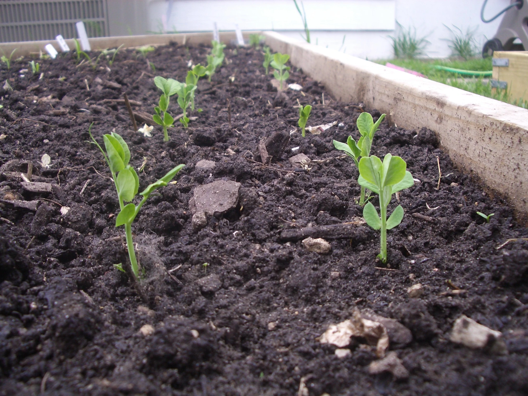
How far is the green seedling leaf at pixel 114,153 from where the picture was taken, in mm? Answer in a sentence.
I'd estimate 231 millimeters.
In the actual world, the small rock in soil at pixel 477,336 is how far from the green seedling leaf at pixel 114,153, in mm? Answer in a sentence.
It's about 189 millimeters.
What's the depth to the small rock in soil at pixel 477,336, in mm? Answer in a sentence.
The small rock in soil at pixel 477,336 sits about 187 millimeters away.
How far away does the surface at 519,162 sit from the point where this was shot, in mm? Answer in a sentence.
Its depth is about 261 millimeters.
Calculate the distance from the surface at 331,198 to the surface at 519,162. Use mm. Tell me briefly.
Straight line: 111 millimeters.
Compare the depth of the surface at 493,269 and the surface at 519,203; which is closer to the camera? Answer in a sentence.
It looks like the surface at 493,269 is nearer.
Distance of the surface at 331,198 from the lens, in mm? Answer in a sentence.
Its depth is about 285 millimeters.
